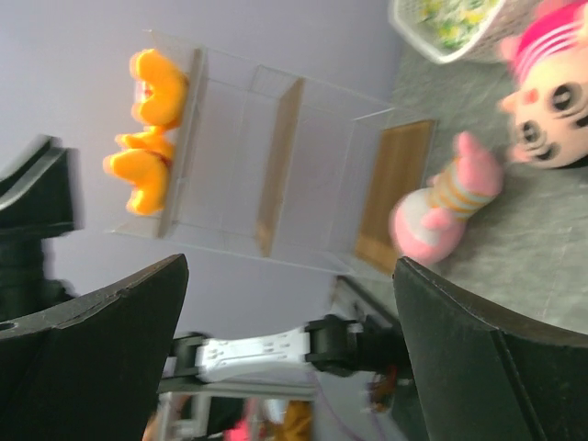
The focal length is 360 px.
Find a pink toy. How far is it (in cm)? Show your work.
Location: (427, 220)
Opposite edges: (401, 254), (490, 153)
Apparent size = √((490 − 401)² + (254 − 153)²) = 135 px
Real size ≈ 17.5 cm
Distance = focal length × real size ÷ apparent size = 360 × 17.5 ÷ 135 = 46.7 cm
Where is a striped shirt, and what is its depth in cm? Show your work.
Location: (447, 193)
Opposite edges: (438, 175), (474, 213)
Apparent size = √((474 − 438)² + (213 − 175)²) = 52 px
Real size ≈ 6.6 cm
Distance = focal length × real size ÷ apparent size = 360 × 6.6 ÷ 52 = 45.7 cm
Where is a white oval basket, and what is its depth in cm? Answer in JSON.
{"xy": [509, 17], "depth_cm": 41.7}
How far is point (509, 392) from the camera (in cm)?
6.4
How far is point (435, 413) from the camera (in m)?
0.102
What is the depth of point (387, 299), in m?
0.676
